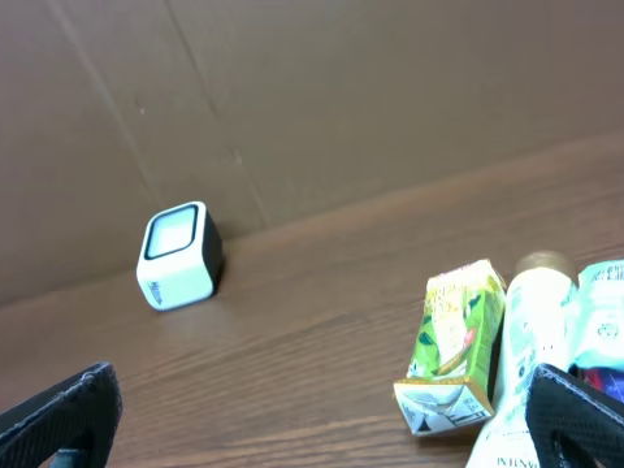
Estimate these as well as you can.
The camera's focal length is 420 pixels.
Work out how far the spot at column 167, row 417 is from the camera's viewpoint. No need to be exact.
37 centimetres
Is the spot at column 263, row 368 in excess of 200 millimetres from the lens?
yep
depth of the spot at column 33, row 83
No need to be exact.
59 centimetres
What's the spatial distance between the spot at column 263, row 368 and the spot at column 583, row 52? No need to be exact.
53 centimetres
